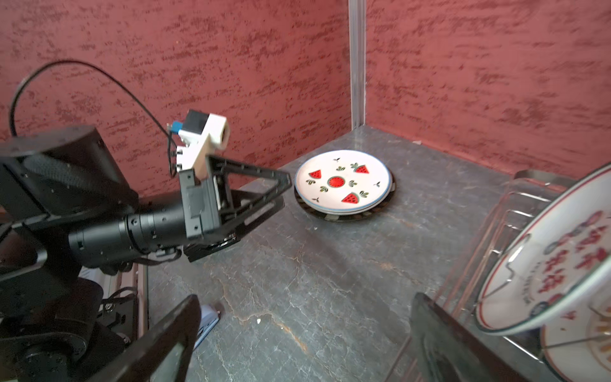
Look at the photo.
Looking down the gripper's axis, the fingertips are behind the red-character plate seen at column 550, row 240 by thirteen centimetres.
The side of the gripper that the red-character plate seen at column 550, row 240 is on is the right.
